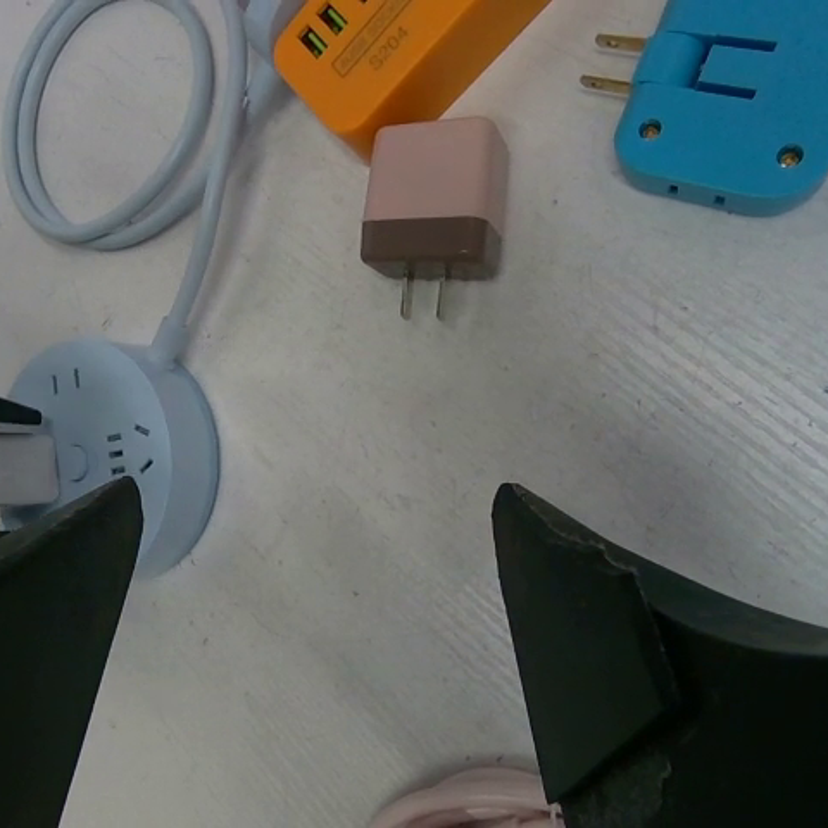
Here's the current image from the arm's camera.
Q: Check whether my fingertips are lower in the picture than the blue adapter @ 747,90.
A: yes
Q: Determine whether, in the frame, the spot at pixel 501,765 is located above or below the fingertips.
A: below
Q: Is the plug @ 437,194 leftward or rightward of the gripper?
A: right
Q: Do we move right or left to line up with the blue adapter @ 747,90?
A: right
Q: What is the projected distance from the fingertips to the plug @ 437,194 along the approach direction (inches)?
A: 4.1 in
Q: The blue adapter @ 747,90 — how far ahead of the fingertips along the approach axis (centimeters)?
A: 10.2 cm
